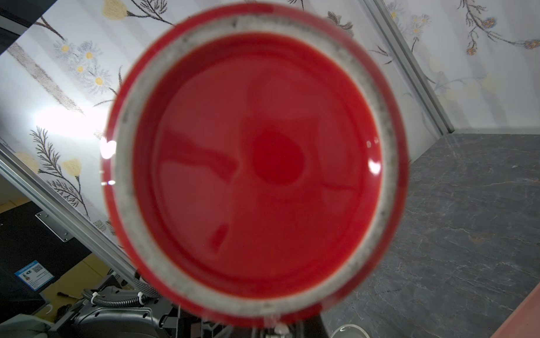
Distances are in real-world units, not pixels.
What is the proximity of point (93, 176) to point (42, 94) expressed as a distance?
228 millimetres

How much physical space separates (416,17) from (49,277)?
1213mm

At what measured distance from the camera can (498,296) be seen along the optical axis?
276 millimetres

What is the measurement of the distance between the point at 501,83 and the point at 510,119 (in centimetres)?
9.8

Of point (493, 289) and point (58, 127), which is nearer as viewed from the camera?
point (493, 289)

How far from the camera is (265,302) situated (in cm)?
6.3

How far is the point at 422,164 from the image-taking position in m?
0.58

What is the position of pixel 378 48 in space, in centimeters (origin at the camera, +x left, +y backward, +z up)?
(-33.4, -59.1, 34.8)

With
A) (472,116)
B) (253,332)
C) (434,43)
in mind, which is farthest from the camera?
(472,116)

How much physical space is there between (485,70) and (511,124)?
0.495 ft

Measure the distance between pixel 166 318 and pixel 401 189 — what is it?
12.85 inches

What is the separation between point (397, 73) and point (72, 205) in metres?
1.04

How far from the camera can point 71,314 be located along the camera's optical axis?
318 mm

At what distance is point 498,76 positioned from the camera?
43.0cm

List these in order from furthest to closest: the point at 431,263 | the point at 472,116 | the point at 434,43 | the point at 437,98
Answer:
the point at 437,98 → the point at 472,116 → the point at 434,43 → the point at 431,263

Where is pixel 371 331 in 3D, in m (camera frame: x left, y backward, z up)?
(-0.186, -0.362, -0.279)

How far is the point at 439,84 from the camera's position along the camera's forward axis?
56.2 cm

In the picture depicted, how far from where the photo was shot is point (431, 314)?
317mm

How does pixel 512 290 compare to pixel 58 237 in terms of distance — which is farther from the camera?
pixel 58 237

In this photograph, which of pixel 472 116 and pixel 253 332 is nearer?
pixel 253 332

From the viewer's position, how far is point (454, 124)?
603 millimetres

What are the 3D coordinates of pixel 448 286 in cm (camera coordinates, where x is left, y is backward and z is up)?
(-30.3, -32.6, -18.6)

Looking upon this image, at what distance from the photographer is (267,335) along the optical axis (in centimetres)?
6.2
